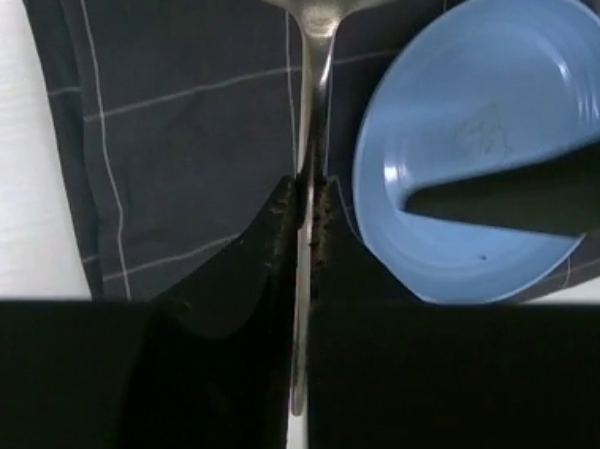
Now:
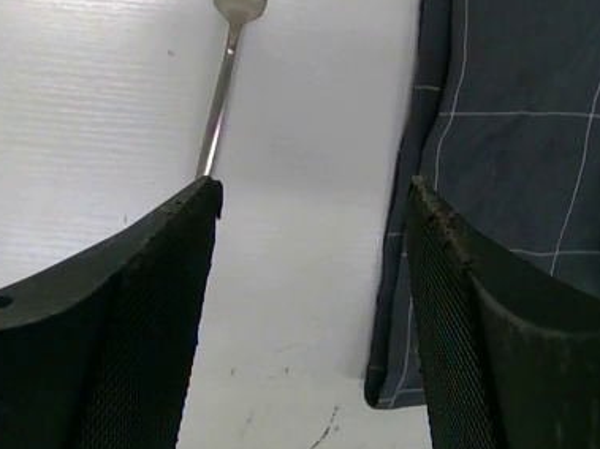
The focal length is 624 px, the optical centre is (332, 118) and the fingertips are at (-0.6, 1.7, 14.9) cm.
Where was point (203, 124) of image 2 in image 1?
out of view
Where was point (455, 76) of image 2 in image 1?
[87, 72]
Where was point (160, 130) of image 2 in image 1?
out of view
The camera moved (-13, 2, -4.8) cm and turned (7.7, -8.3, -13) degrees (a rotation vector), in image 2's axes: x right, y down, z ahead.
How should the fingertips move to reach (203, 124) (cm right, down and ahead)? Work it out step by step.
In image 1: out of view, so can't triangulate
Depth ~ 32.8 cm
Right of the camera = (x - centre x) * depth / focal length = (203 - 332) * 32.8 / 624 = -6.8 cm
Down from the camera = (y - centre y) * depth / focal length = (124 - 118) * 32.8 / 624 = 0.3 cm
Offset = (right, down, depth) - fingertips = (-6.8, 0.3, 32.8) - (-0.6, 1.7, 14.9) = (-6.2, -1.4, 17.9) cm
Is that point where the fingertips would close? no
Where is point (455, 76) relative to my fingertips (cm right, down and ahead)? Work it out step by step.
In image 1: (87, 72)
Lens distortion: small
Corrected for the turn = (87, 72) rotated by (-7.7, 8.3, 13) degrees = (193, 114)
Disparity in x = 193 - 455 = -262 px
Pixels from centre = 193 - 332 = -139 px
Depth = (focal length * move right - pixels from centre * move ahead) / disparity = (624 * (-13) - (-139) * (-4.8)) / (-262) = (-8112 - 667.2) / (-262) = -8779.2 / (-262) = 33.5 cm
Right of the camera = (x - centre x) * depth / focal length = (455 - 332) * 33.5 / 624 = 6.6 cm
Down from the camera = (y - centre y) * depth / focal length = (76 - 118) * 33.5 / 624 = -2.3 cm
Offset = (right, down, depth) - fingertips = (6.6, -2.3, 33.5) - (-0.6, 1.7, 14.9) = (7.2, -4.0, 18.6) cm
Is that point where the fingertips would close? no
